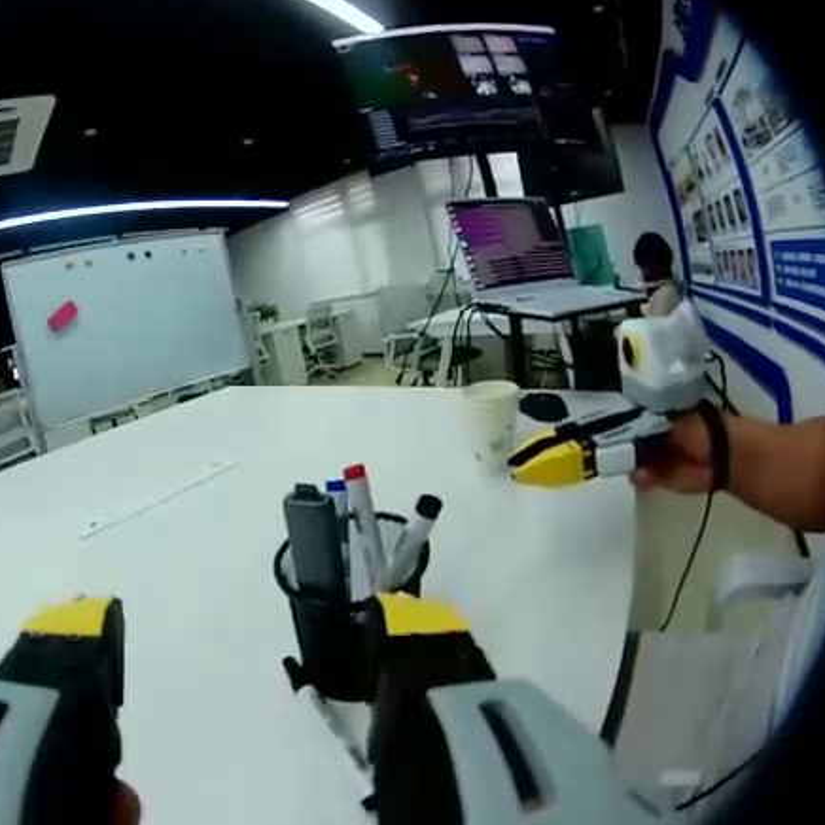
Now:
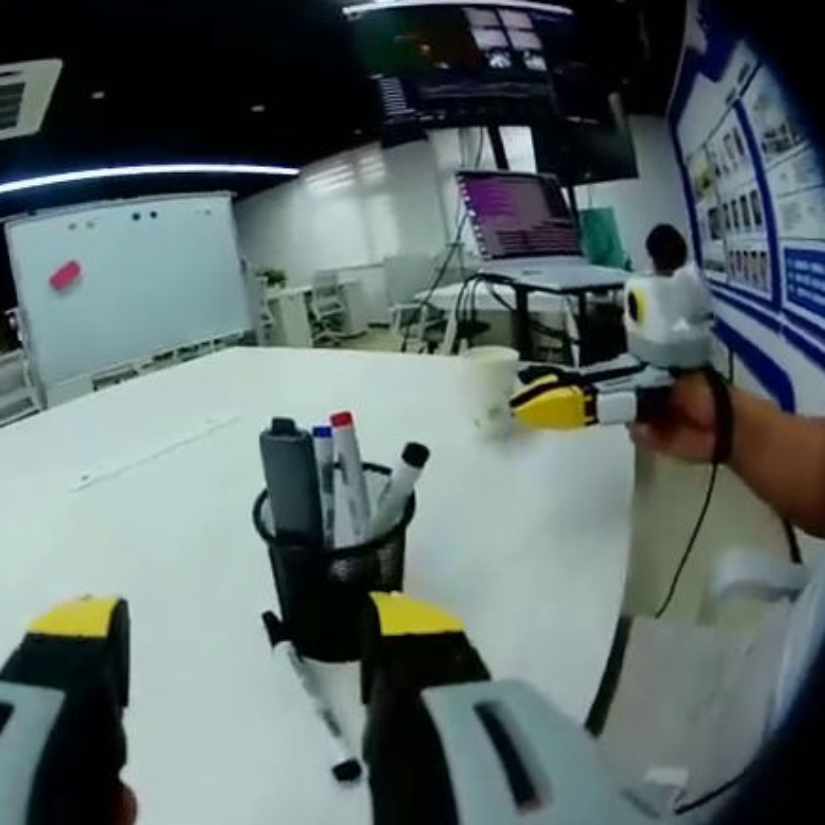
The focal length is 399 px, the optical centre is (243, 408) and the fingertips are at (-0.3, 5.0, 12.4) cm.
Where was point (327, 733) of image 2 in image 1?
[354, 768]
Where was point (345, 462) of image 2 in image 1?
[359, 513]
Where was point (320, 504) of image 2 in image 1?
[341, 559]
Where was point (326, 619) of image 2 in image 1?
[345, 660]
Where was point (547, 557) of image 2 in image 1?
[553, 588]
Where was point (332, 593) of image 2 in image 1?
[353, 639]
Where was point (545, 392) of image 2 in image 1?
[545, 450]
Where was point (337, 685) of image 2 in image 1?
[359, 722]
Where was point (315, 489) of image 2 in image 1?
[336, 546]
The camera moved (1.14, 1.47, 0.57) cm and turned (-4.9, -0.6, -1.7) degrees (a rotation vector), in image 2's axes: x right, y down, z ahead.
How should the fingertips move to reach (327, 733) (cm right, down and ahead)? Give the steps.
Match in image 1: (354, 768)
Lens distortion: too large to triangulate
Estimated depth ≈ 14.5 cm
Right of the camera ≈ 4.2 cm
Down from the camera ≈ 16.1 cm
From the fingertips = (right, down, depth) - fingertips = (4.2, 16.1, 14.5) - (-0.3, 5.0, 12.4) = (4.5, 11.1, 2.1) cm
Would closing now pinch that exact spot? no
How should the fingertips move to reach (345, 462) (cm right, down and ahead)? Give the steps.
Match in image 1: (359, 513)
Lens distortion: too large to triangulate
Estimated depth ≈ 23.0 cm
Right of the camera = (x - centre x) × depth / focal length = (345 - 243) × 23.0 / 399 = 5.9 cm
Down from the camera = (y - centre y) × depth / focal length = (462 - 408) × 23.0 / 399 = 3.1 cm
From the fingertips = (right, down, depth) - fingertips = (5.9, 3.1, 23.0) - (-0.3, 5.0, 12.4) = (6.2, -1.9, 10.6) cm
Would closing now pinch that exact spot? no
